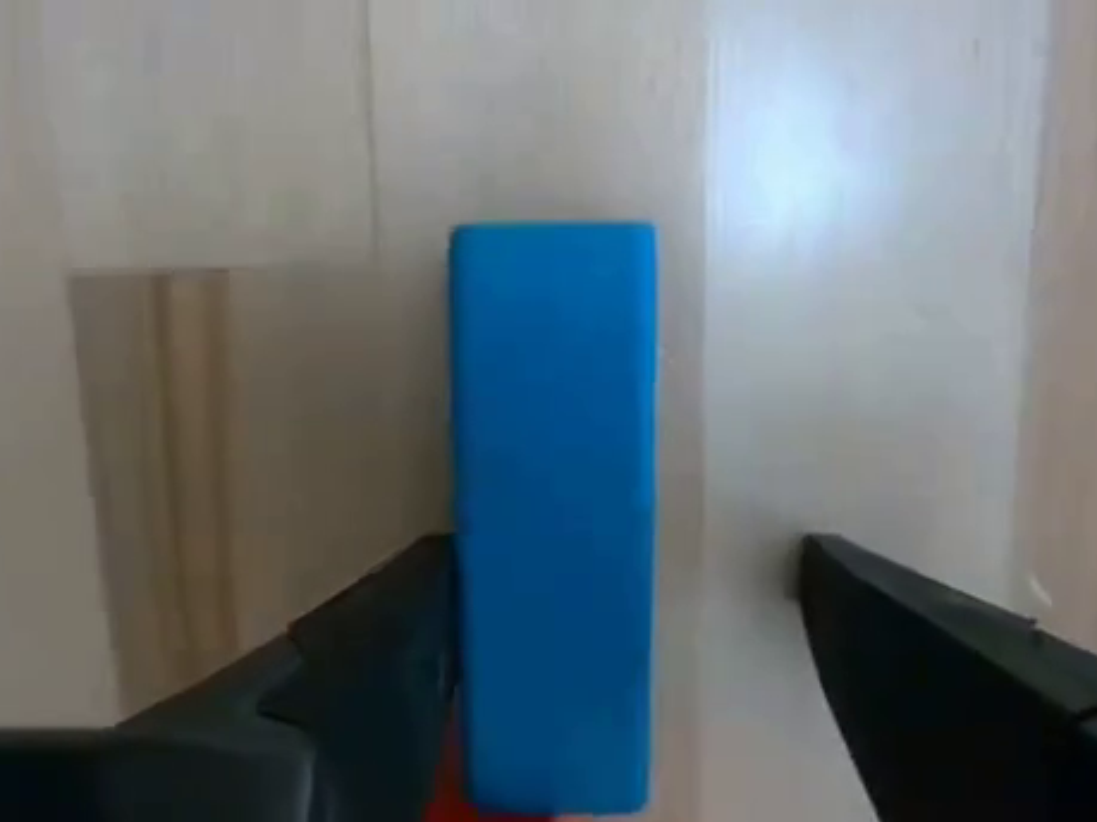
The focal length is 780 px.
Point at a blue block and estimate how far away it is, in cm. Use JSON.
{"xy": [550, 283], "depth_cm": 8.8}
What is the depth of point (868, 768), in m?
0.09
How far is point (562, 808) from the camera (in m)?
0.10
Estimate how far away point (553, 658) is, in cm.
9.5
